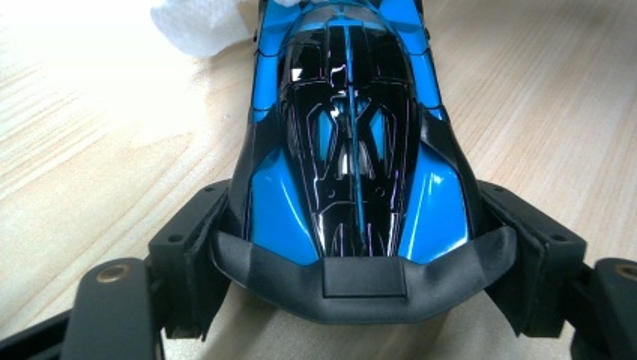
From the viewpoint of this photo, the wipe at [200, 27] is 14.1 cm away.
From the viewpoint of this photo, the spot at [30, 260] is 10.2 cm away.
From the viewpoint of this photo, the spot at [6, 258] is 10.2 cm away.
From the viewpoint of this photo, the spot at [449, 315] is 9.4 cm away.
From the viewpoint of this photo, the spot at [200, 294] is 6.6 cm away.
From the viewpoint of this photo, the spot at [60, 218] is 10.9 cm away.
